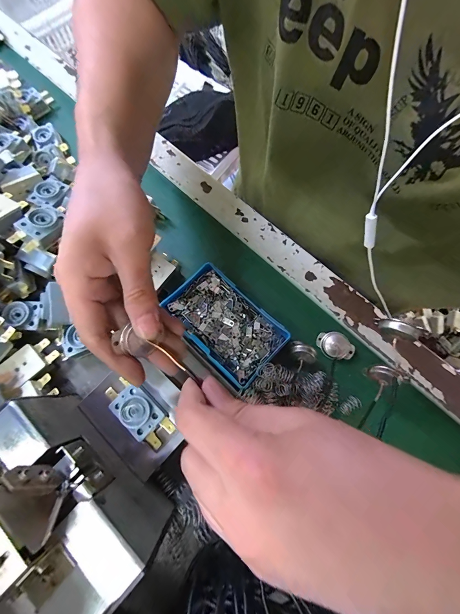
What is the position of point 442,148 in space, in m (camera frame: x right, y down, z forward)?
(0.136, -0.101, 0.178)

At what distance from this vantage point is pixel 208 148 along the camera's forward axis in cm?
57.3

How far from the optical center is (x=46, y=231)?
24.9 centimetres

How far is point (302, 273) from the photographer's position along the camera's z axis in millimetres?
308

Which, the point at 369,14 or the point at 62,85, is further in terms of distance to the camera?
the point at 62,85

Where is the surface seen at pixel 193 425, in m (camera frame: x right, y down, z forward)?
(-0.017, 0.055, 0.130)

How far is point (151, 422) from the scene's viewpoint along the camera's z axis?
0.212m

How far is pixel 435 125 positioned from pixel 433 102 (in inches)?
0.49

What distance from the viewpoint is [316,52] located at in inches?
7.71

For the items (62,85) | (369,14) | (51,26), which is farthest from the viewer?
(51,26)

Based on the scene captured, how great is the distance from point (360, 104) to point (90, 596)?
351 millimetres

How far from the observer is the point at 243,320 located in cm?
28.9

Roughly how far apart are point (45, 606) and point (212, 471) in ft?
0.395

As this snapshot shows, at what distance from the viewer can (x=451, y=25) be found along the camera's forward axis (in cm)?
14.3

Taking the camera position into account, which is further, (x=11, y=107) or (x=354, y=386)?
(x=11, y=107)

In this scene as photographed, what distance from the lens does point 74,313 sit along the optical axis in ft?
0.544

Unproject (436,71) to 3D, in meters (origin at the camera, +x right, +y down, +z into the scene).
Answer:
(0.119, -0.135, 0.160)

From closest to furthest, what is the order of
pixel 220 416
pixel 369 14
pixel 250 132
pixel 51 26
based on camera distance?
pixel 220 416 → pixel 369 14 → pixel 250 132 → pixel 51 26

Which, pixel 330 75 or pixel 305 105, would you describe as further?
pixel 305 105

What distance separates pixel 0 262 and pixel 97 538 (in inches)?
8.71

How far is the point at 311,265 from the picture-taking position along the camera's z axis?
0.311 m

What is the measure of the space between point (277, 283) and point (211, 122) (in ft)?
1.265

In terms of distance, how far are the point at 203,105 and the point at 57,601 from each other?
27.10 inches
